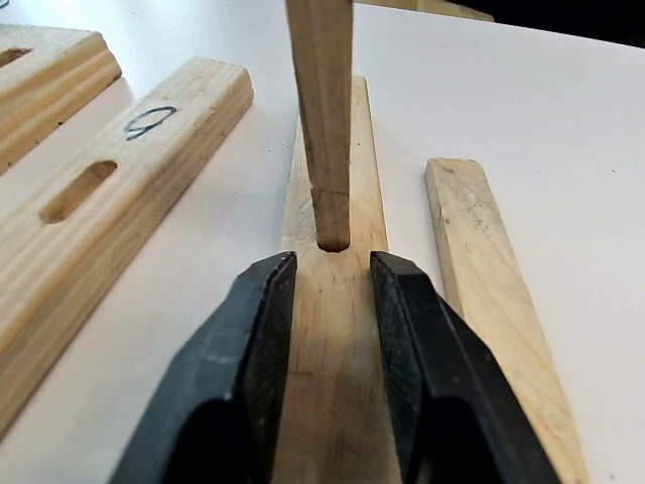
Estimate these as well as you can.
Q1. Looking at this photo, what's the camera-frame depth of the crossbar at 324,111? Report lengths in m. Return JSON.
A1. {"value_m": 0.064}

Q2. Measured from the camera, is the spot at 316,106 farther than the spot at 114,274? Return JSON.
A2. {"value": false}

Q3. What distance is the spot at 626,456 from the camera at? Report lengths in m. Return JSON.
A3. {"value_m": 0.086}

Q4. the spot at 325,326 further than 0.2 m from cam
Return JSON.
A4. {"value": false}

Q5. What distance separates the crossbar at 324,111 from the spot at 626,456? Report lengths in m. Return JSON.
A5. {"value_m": 0.127}

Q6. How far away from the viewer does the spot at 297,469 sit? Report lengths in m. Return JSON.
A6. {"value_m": 0.073}

